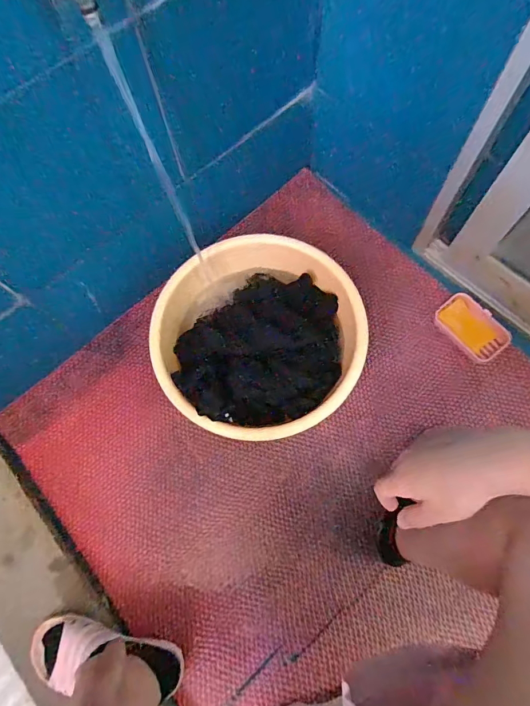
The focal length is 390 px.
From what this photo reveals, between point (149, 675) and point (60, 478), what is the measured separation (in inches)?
14.50

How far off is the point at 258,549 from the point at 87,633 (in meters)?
0.286

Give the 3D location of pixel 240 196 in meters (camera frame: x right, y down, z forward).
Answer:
(-0.055, -0.344, 0.854)

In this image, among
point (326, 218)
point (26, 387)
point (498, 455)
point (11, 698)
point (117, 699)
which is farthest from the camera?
point (326, 218)

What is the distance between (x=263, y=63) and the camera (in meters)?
0.704

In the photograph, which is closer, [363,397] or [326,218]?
[363,397]

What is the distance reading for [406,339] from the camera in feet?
2.625

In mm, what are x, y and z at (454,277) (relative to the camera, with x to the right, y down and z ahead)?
(387, -154, 794)

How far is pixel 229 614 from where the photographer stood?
0.655 metres

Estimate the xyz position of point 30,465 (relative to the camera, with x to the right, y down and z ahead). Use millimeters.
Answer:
(-448, 215, 741)

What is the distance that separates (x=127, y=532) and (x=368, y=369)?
542mm

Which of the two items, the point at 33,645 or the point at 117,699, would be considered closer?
the point at 117,699

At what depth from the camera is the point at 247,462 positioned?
729mm

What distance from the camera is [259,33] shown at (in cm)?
67.1

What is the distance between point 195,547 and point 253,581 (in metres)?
0.116

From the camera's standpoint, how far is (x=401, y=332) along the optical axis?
0.809 metres

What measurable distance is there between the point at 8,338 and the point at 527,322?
0.970 meters

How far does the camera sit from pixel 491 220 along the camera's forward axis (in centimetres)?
66.3

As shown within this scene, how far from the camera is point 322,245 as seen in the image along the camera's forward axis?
2.893ft

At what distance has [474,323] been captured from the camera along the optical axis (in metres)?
0.753

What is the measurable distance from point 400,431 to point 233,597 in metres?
0.423

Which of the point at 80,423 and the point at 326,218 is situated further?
the point at 326,218

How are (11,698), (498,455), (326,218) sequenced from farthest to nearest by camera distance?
(326,218), (11,698), (498,455)
